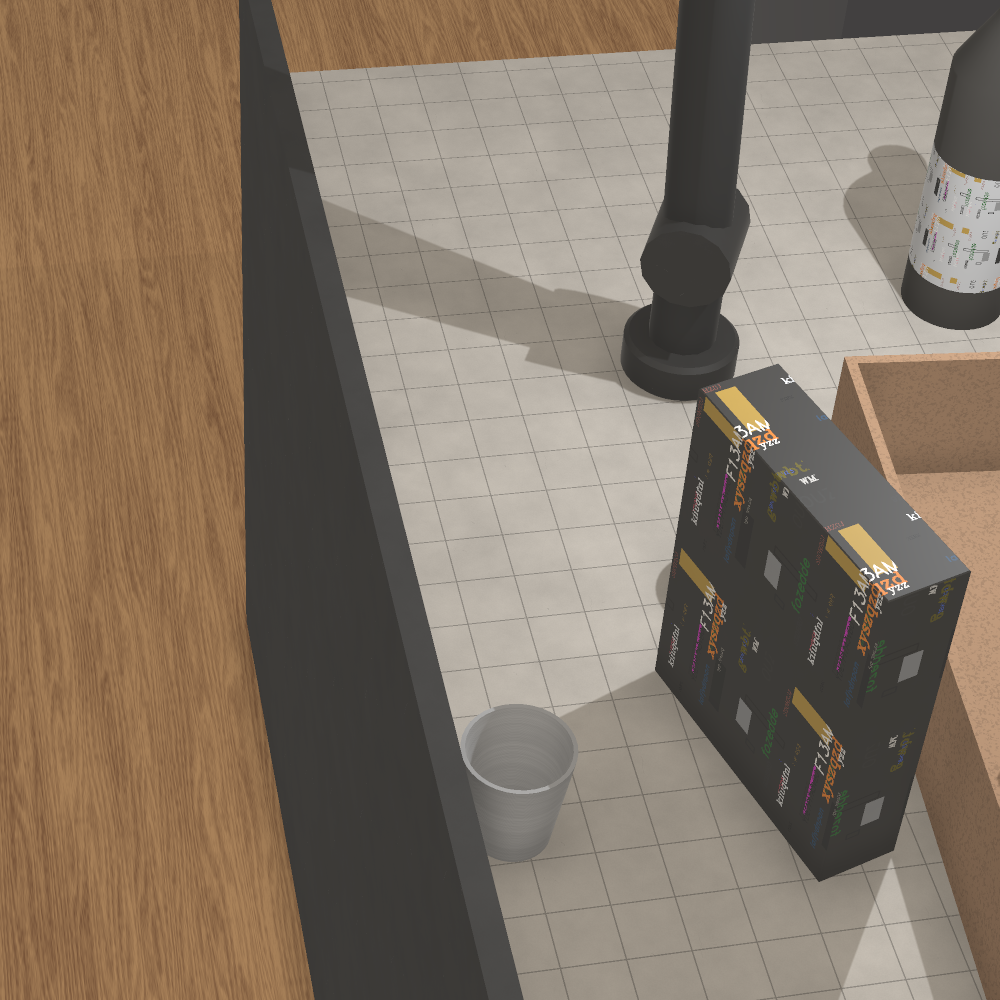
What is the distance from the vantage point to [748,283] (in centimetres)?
209.6

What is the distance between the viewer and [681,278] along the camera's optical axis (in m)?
1.900

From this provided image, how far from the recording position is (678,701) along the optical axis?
5.712 feet

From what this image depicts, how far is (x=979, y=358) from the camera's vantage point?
1.853 metres

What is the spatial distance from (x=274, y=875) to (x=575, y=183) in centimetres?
81.5

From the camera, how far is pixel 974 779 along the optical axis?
157.8 centimetres

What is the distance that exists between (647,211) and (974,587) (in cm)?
50.8

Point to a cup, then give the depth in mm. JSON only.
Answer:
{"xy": [518, 763], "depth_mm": 1642}

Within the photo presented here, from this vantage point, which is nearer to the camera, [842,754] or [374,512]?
[842,754]

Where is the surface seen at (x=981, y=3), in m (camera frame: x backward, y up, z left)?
(-3.224, 0.655, -0.635)

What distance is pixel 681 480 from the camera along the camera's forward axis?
1910 millimetres

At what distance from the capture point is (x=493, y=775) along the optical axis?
5.393ft

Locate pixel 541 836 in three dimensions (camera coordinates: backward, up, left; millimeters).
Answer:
(-1613, -222, -27)

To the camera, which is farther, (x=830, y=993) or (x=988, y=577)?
(x=988, y=577)

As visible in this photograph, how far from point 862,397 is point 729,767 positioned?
1.000ft

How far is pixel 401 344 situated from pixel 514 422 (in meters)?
0.129

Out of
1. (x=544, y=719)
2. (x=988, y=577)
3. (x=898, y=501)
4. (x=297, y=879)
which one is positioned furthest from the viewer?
(x=297, y=879)

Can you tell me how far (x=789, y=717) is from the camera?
1598 millimetres
